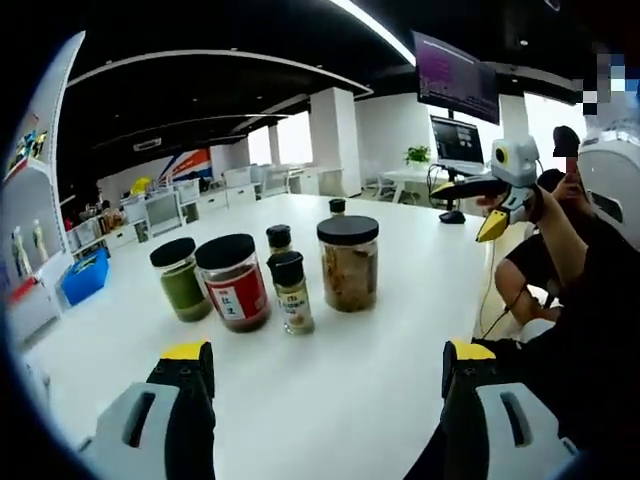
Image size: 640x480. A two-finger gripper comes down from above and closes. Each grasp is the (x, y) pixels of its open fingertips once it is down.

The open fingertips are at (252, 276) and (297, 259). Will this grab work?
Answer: No

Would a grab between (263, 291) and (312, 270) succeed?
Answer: Yes

